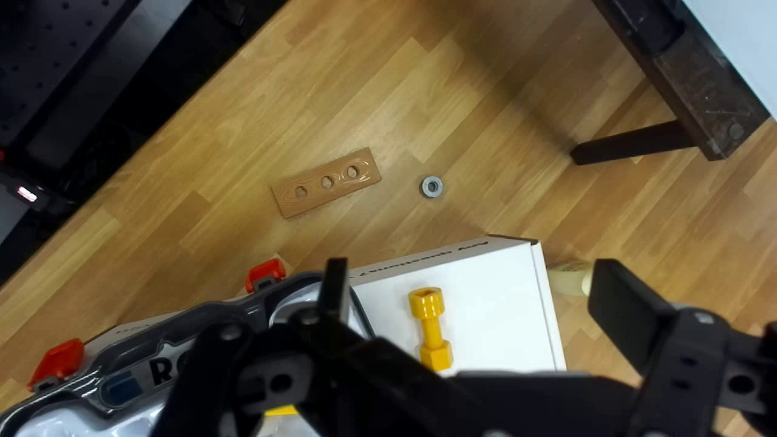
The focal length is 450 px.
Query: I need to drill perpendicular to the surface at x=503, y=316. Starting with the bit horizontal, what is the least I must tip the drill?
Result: 87 degrees
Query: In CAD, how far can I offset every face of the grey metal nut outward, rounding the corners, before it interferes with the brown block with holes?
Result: 4.7cm
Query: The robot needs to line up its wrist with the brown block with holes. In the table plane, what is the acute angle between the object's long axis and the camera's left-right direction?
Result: 22 degrees
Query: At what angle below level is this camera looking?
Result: 80 degrees
